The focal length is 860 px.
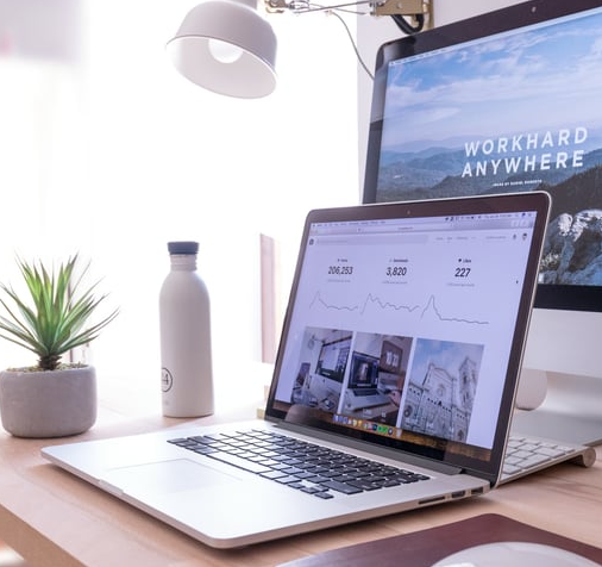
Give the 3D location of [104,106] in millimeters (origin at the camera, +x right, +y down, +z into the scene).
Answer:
(-528, -474, 2347)

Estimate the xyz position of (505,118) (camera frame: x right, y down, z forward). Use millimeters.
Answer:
(238, -192, 996)

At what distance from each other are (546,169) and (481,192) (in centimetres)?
9

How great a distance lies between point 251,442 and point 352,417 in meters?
0.10

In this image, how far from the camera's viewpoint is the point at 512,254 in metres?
0.75

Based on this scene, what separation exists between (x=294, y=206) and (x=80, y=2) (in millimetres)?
778

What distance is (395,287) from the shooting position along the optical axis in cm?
85

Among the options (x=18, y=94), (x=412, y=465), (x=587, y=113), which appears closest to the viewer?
(x=412, y=465)

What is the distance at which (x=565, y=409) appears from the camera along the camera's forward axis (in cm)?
101

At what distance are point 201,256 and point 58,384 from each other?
4.85 feet

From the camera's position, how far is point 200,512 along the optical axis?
0.61 m

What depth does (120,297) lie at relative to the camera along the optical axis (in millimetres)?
2357

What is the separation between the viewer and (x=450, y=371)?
29.8 inches

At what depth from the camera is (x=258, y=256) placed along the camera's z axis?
245cm

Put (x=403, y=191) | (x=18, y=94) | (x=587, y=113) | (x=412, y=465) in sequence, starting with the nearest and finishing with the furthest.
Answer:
(x=412, y=465) < (x=587, y=113) < (x=403, y=191) < (x=18, y=94)

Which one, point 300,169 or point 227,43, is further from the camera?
point 300,169

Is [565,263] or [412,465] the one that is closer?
[412,465]

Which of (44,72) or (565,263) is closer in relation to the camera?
(565,263)

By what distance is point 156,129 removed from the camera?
2.39 meters

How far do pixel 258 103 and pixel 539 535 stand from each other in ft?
6.61

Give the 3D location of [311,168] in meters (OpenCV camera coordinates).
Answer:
(0.03, -0.31, 2.32)

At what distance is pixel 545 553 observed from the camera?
0.47 m

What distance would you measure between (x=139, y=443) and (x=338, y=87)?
155 centimetres
